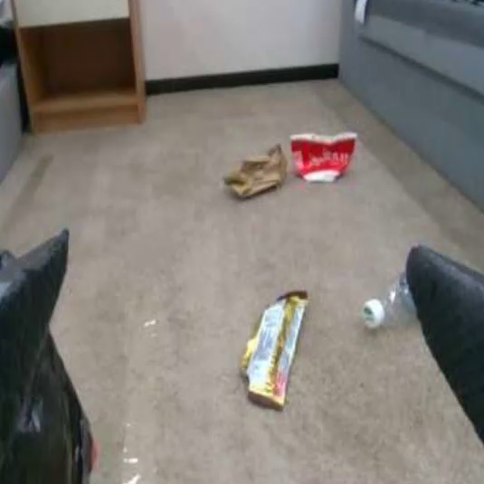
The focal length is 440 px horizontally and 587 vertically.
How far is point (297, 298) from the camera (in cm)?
76.0
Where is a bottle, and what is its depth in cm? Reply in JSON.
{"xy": [393, 310], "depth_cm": 72.0}
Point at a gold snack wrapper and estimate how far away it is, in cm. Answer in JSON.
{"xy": [267, 360], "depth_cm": 65.7}
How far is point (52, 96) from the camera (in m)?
1.665
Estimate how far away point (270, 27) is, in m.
1.822
